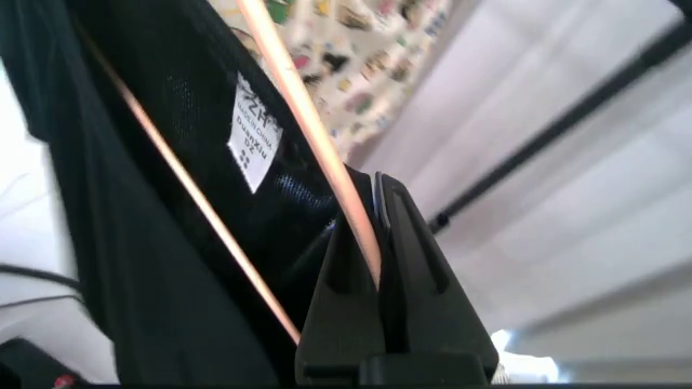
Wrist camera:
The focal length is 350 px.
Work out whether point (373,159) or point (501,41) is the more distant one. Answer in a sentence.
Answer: It's point (373,159).
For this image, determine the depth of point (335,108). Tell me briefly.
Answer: 0.628 m, roughly.
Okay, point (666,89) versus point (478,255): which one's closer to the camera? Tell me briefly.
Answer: Point (666,89).
